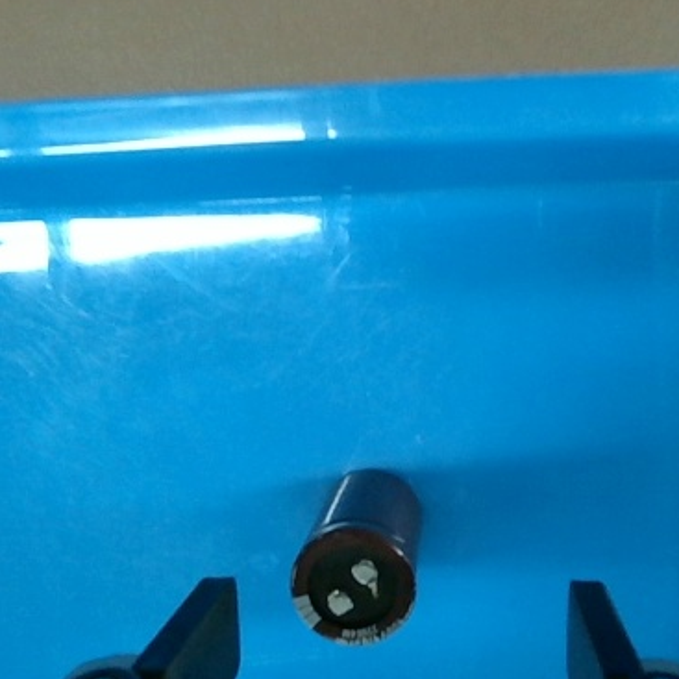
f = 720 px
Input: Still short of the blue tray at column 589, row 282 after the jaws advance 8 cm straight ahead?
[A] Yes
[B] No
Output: [B] No
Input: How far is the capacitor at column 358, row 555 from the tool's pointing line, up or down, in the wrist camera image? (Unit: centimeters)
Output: Up by 1.8 cm
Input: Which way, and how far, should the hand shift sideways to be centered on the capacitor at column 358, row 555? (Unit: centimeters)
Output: Left by 1.0 cm
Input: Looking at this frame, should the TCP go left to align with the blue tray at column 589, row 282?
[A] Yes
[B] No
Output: [B] No
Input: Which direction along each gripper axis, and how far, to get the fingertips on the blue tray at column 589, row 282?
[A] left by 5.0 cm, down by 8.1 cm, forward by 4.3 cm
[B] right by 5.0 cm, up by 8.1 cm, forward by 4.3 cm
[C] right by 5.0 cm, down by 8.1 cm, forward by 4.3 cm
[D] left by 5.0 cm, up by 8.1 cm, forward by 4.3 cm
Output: [B] right by 5.0 cm, up by 8.1 cm, forward by 4.3 cm
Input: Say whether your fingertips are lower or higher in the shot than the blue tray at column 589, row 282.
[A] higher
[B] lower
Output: [B] lower
